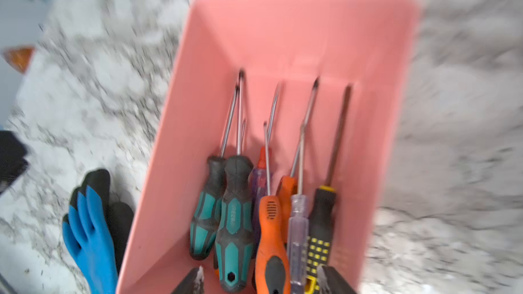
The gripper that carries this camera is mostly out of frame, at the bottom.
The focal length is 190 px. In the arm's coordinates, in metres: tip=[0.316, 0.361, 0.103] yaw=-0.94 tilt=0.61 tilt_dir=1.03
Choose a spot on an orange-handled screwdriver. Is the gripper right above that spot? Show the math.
Orange-handled screwdriver: at (272, 271)
Where the gripper would land: (275, 249)
Offset right in the image ~ -0.002 m
Offset up in the image ~ -0.012 m
Image right, in the arm's axes = (cos(yaw), sin(yaw)) = (cos(-0.94), sin(-0.94)) = (0.590, -0.808)
Image up, in the arm's axes = (-sin(yaw), cos(yaw)) = (0.808, 0.590)
Move = offset right * image right + offset up * image up = -0.002 * (0.590, -0.808) + (-0.012) * (0.808, 0.590) = (-0.011, -0.005) m
New position = tip + move = (0.316, 0.361) + (-0.011, -0.005) = (0.305, 0.356) m
Distance to move = sqrt((-0.011)**2 + (-0.005)**2) = 0.012 m
Lined up (within 0.02 m)? 0.012 < 0.02, so yes
